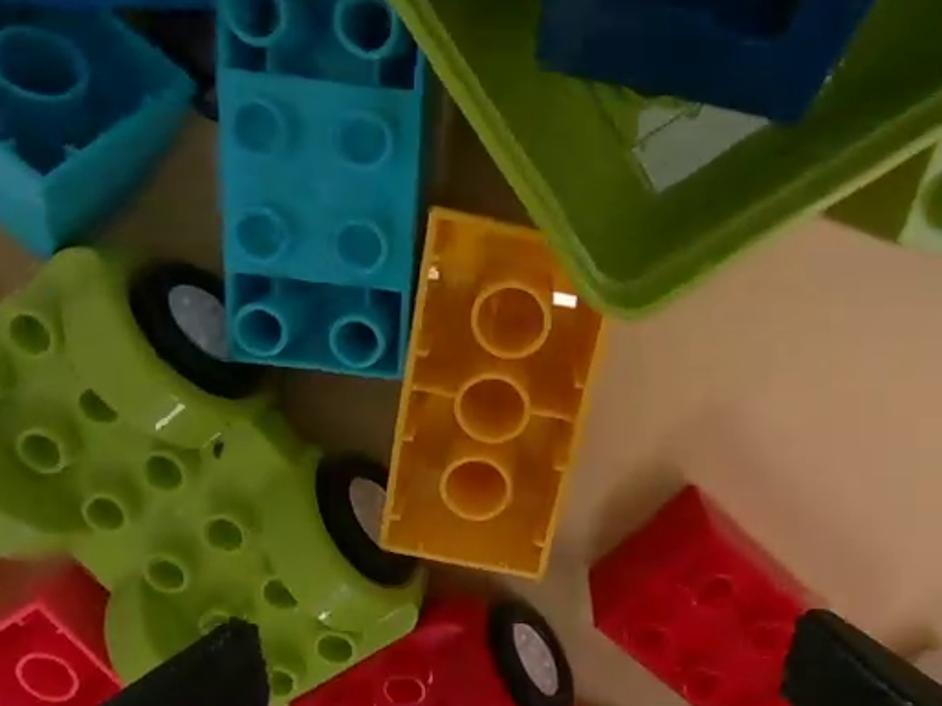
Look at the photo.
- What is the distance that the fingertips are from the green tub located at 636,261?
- 56 millimeters
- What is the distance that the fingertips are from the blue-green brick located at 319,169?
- 81 millimeters
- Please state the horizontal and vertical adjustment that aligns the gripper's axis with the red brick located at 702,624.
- right by 37 millimeters / down by 36 millimeters
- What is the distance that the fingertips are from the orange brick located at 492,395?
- 52 millimeters
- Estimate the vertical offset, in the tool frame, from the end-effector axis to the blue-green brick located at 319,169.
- up by 55 millimeters
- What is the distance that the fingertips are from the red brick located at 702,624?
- 68 millimeters
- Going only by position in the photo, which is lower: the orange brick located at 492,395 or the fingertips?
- the fingertips
